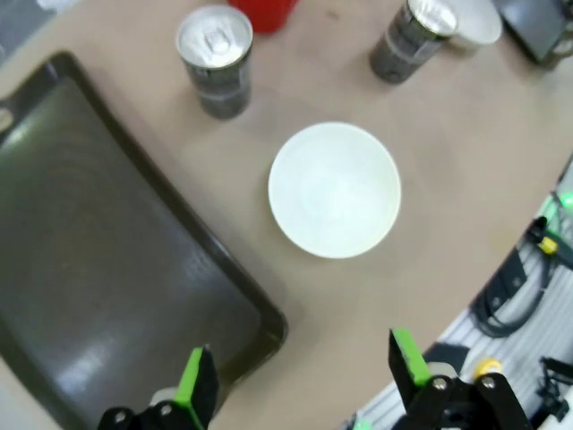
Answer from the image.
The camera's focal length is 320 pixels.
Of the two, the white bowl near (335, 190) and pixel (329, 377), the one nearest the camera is the white bowl near (335, 190).
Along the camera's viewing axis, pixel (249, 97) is 28.5 cm out.
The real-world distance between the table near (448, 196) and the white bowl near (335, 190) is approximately 15.3 cm.
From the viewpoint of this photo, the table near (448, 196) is 32.6 cm away.
